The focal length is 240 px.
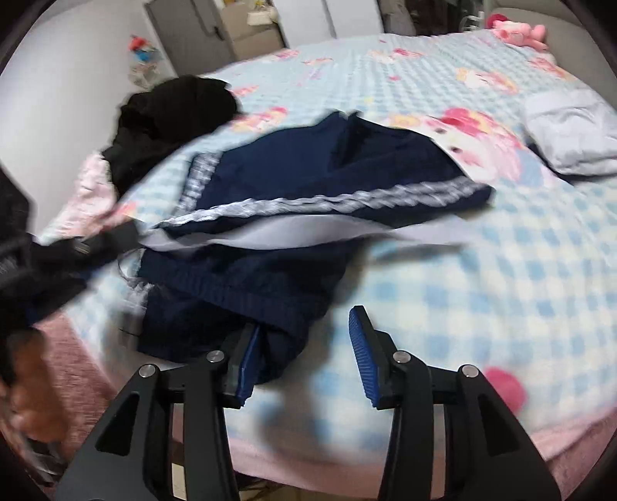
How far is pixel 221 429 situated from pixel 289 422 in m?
0.076

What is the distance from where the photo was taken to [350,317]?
4.65 inches

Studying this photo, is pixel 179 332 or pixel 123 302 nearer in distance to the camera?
pixel 179 332

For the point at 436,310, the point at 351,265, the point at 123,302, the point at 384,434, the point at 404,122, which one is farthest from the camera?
the point at 404,122

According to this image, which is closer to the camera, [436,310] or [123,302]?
[436,310]

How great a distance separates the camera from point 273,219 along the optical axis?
133 mm

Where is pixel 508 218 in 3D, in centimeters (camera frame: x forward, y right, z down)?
(13.1, 15.3, -2.5)

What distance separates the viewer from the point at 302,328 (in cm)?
11.2

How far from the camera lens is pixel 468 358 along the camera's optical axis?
95 millimetres

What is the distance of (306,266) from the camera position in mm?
131

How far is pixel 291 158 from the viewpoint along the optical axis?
0.233 metres

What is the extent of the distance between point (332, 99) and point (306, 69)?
408mm

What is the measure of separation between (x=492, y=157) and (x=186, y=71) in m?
3.279

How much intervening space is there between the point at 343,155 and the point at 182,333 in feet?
0.675

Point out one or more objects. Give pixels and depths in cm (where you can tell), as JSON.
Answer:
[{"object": "folded pale garment", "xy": [574, 130]}, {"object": "pink plush toy", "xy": [520, 30]}, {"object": "bedspread", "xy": [501, 269], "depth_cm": 11.3}]

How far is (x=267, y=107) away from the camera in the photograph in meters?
0.420

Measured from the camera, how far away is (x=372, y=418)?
0.096 m

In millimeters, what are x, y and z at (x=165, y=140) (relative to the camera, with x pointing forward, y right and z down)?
(389, -293, -230)
